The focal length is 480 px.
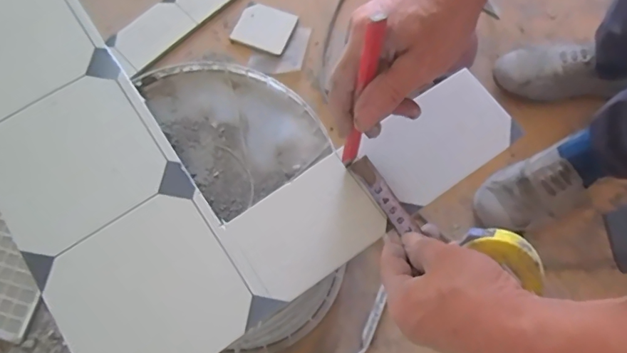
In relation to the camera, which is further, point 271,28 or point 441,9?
point 271,28

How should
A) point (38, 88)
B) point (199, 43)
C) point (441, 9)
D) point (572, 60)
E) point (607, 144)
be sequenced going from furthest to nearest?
point (199, 43) → point (572, 60) → point (607, 144) → point (38, 88) → point (441, 9)

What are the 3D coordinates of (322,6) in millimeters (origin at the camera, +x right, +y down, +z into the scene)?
(16, -313, 879)

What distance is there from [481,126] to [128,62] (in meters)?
0.667

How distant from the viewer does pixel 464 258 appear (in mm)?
311

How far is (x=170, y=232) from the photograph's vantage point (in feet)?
1.262

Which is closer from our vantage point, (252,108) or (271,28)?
(252,108)

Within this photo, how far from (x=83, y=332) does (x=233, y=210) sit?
0.475ft

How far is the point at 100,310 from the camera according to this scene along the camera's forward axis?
365 millimetres

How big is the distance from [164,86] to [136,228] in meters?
0.137

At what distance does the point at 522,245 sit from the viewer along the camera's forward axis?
337mm

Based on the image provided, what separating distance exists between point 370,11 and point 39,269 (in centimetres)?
31.5

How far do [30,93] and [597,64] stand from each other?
787 mm

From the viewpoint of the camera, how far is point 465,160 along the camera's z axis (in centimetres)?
40.0

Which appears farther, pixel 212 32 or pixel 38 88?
pixel 212 32

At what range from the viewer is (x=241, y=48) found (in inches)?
33.66

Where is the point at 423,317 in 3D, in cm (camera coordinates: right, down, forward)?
(7.1, 9.1, 30.7)

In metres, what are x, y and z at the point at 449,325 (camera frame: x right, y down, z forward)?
(0.085, 0.093, 0.297)

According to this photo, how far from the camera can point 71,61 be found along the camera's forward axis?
0.536 meters

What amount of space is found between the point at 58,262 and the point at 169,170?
4.34 inches

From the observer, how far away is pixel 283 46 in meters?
0.857

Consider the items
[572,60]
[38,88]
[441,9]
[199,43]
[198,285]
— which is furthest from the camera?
[199,43]

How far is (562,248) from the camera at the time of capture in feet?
2.427
